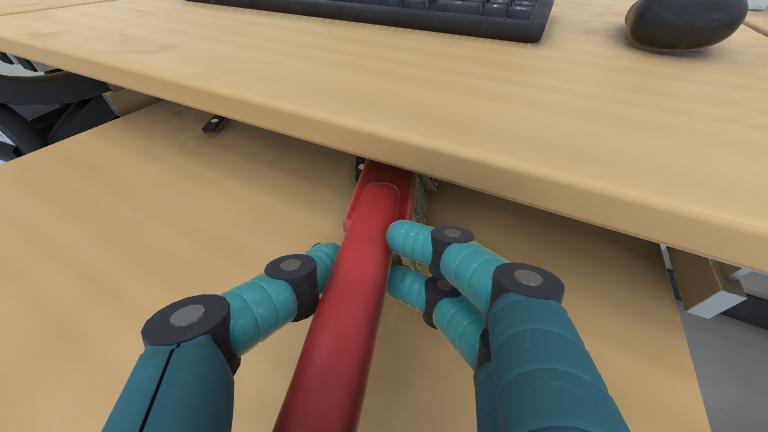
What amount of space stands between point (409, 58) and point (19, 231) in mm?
322

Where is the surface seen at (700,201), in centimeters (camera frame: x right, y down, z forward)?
(10.4, -0.5, 9.1)

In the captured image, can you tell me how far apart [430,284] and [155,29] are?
1.051ft

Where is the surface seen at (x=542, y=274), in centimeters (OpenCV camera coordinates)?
(4.4, 1.6, 7.7)

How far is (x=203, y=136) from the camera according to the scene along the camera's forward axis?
1.031 ft

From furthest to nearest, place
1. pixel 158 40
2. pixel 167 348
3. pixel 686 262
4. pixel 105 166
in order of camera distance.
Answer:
pixel 105 166, pixel 158 40, pixel 686 262, pixel 167 348

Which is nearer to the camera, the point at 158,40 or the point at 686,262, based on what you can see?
the point at 686,262

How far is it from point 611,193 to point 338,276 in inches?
4.01

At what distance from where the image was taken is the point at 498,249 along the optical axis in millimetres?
205

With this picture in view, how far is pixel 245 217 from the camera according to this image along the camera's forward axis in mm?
225

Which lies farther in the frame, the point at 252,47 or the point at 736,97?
the point at 252,47

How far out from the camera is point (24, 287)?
17.9cm

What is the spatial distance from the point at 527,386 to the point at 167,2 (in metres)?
0.502

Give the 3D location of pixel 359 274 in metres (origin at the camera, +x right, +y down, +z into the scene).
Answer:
(-0.009, 0.022, 0.105)

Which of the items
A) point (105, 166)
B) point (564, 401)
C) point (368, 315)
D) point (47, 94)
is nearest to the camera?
point (564, 401)

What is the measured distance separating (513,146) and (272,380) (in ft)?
0.529

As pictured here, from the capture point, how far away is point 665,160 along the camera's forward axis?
0.108 meters

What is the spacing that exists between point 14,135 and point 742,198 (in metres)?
0.686

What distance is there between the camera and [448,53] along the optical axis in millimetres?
203

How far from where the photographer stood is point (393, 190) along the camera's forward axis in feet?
0.479

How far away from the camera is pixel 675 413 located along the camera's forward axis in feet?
0.443

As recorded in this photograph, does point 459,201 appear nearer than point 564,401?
No

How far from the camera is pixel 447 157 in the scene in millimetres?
116
